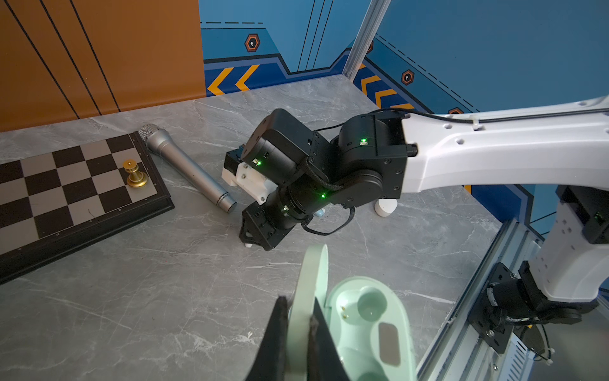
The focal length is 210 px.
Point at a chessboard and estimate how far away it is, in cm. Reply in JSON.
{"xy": [68, 200], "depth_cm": 31.6}
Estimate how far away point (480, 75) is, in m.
0.597
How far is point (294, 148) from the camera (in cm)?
21.8
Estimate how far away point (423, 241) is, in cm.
50.0
